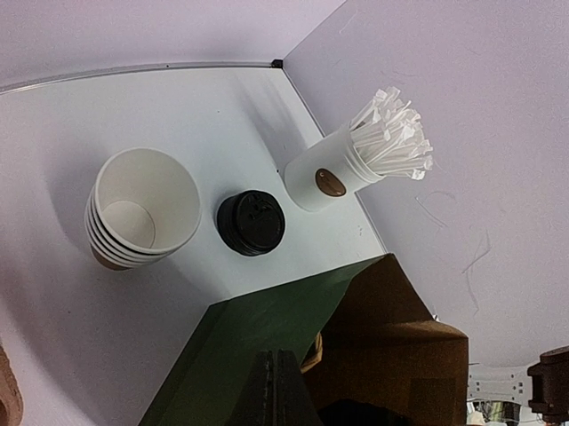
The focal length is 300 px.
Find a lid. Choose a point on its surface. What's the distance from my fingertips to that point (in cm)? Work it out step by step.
Where the fingertips would meet: at (275, 363), depth ~ 9.3 cm
Lid: at (258, 213), depth ~ 41.0 cm
Ahead = object depth - fingertip depth = 41.0 - 9.3 = 31.7 cm
Right of the fingertips ~ -2.4 cm
Down from the fingertips ~ -4.5 cm
Straight-line distance = sqrt(ahead**2 + right**2 + down**2) = sqrt(31.7**2 + (-2.4)**2 + (-4.5)**2) = 32.1 cm
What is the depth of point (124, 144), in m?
0.364
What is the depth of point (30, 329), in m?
0.218
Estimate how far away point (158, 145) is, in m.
0.397
